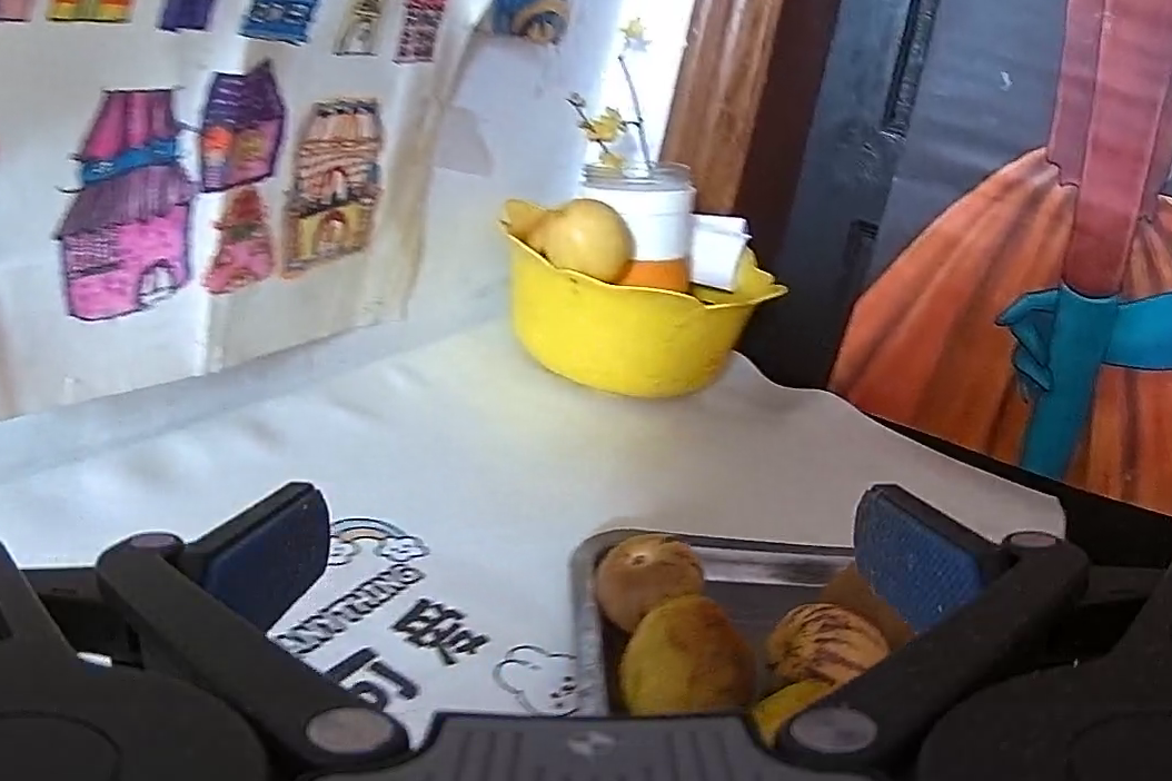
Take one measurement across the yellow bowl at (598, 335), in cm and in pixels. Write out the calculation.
Actual size: about 16.7 cm
Edges: (511, 305), (742, 331)
Size in pixels = sqrt((742 - 511)^2 + (331 - 305)^2) = 232 px
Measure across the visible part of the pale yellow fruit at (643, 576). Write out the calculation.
Actual size: about 4.7 cm
Edges: (599, 603), (690, 549)
Size in pixels = sqrt((690 - 599)^2 + (603 - 549)^2) = 106 px
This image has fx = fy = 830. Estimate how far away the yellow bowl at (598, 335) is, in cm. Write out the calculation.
Distance = focal length * actual size / size in pixels = 830 * 16.7 / 232 = 59.7 cm
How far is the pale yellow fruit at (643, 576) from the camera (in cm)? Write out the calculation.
Distance = focal length * actual size / size in pixels = 830 * 4.7 / 106 = 36.8 cm
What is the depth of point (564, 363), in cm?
58.3
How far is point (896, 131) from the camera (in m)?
0.831
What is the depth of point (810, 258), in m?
0.900
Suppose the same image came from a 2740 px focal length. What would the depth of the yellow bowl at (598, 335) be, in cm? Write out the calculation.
Distance = focal length * actual size / size in pixels = 2740 * 16.7 / 232 = 197.2 cm
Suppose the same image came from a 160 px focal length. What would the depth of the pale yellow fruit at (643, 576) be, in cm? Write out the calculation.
Distance = focal length * actual size / size in pixels = 160 * 4.7 / 106 = 7.1 cm
